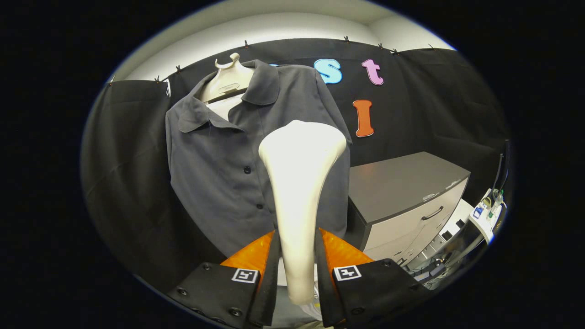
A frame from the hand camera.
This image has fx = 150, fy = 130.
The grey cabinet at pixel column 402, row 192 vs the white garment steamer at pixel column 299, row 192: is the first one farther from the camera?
Yes.
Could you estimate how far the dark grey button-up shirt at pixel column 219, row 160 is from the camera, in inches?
About 12.0 in.
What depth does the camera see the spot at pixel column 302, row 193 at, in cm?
About 12.7 cm.
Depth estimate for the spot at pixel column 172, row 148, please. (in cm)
About 28.1 cm.
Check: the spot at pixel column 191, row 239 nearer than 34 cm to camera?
No.
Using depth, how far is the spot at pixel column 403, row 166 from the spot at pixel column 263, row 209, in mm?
About 559 mm.
